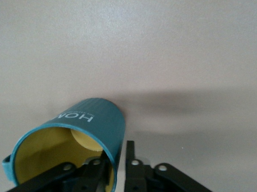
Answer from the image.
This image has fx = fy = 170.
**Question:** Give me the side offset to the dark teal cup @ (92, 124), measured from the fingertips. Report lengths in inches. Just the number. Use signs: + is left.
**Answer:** 0.8

